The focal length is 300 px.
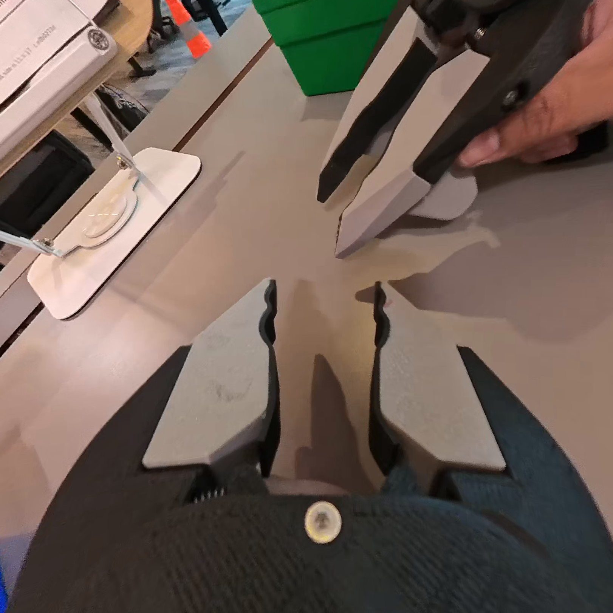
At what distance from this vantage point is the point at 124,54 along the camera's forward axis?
255 millimetres

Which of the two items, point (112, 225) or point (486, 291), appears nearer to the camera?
point (486, 291)

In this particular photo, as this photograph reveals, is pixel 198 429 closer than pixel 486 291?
Yes

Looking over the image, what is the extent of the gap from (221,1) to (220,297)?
16.556ft

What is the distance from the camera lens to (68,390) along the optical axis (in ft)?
0.873

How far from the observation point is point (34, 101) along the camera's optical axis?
0.221 metres

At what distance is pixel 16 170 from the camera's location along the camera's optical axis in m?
1.437

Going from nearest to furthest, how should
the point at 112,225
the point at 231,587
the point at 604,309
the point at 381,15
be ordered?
1. the point at 231,587
2. the point at 604,309
3. the point at 381,15
4. the point at 112,225

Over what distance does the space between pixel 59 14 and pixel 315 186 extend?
0.207 meters

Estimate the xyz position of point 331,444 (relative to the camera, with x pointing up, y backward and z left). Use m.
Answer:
(-0.071, -0.155, -0.013)

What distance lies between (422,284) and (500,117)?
3.50 inches

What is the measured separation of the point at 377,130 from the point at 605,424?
0.175m

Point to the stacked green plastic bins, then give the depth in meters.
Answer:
(329, 22), 0.248 meters

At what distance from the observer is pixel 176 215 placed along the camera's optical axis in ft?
1.070

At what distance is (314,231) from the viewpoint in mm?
231

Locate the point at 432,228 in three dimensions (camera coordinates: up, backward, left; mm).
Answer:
(50, -188, -80)

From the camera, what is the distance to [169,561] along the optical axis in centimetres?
4.6

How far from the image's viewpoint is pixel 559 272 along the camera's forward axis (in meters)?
0.144
